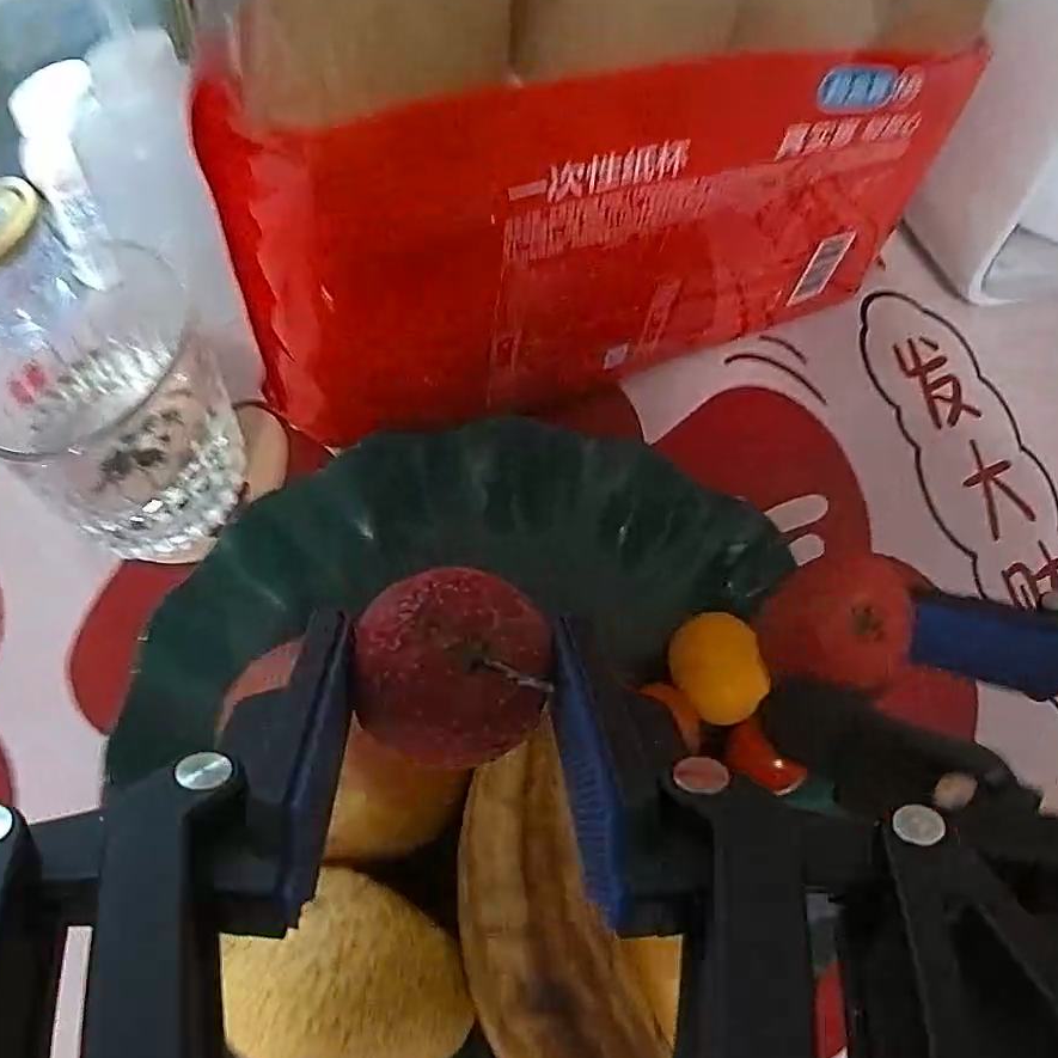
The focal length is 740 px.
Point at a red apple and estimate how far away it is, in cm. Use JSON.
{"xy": [453, 646], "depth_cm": 10.5}
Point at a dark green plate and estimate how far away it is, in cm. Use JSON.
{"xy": [593, 527], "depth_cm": 24.1}
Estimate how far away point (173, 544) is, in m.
0.243
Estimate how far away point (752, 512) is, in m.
0.228
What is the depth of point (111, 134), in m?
0.218
